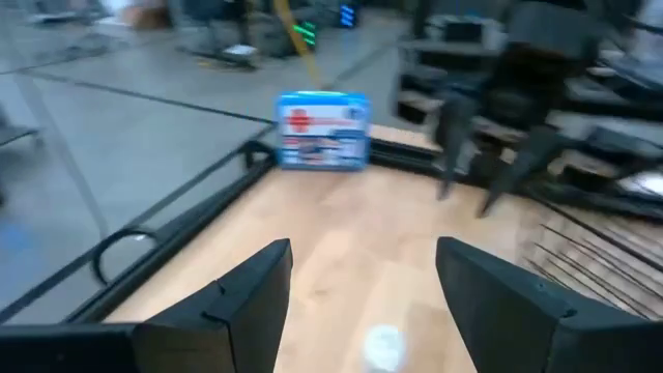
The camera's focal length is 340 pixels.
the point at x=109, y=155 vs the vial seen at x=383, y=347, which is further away I'd go with the point at x=109, y=155.
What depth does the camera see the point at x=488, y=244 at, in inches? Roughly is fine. It's 19 inches away.
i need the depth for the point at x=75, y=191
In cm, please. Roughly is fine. Maybe 207 centimeters.
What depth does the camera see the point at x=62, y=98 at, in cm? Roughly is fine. The camera is 336 centimeters from the point at x=62, y=98.
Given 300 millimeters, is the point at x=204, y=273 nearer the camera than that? no
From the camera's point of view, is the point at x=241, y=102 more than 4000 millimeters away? no
